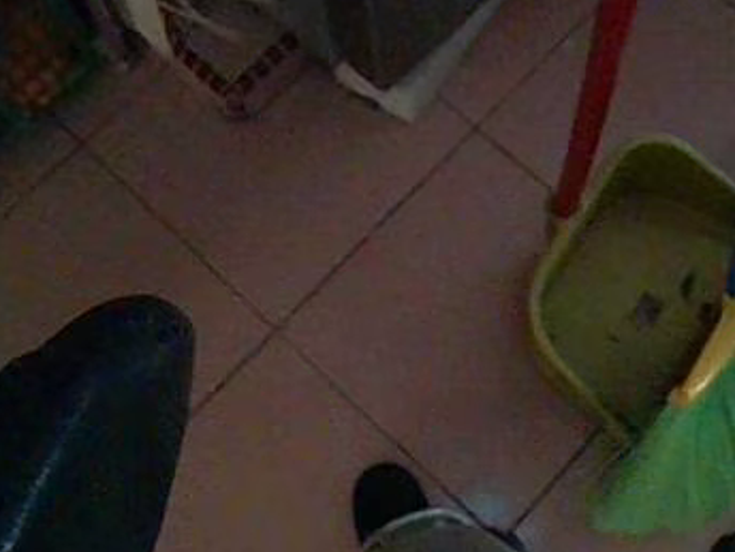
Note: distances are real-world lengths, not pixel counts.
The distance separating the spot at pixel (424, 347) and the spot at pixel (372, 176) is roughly 18.1 cm.
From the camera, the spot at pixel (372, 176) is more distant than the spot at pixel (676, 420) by 16.4 cm.
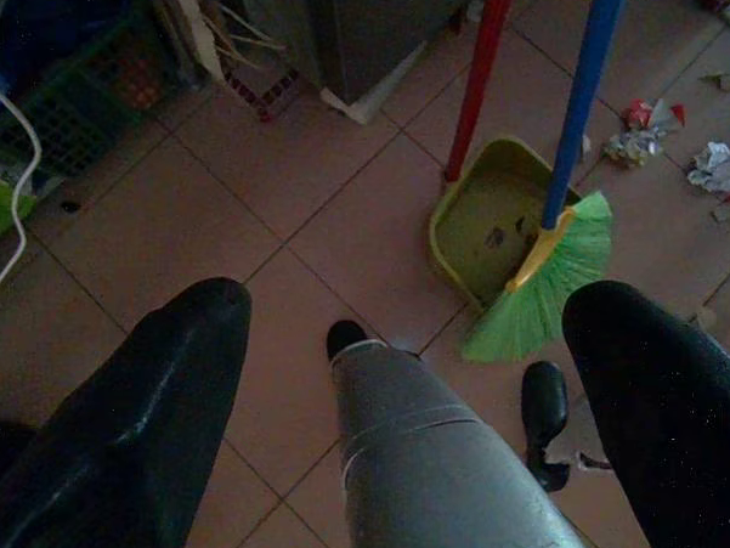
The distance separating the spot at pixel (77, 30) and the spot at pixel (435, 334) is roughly 64.0 cm.
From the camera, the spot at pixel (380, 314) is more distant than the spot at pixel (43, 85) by 19.8 cm.
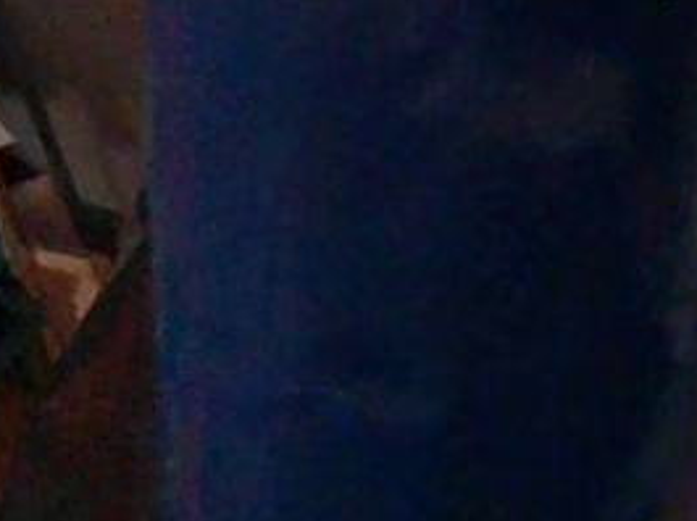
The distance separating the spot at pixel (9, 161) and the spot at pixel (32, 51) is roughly 16.2 cm.
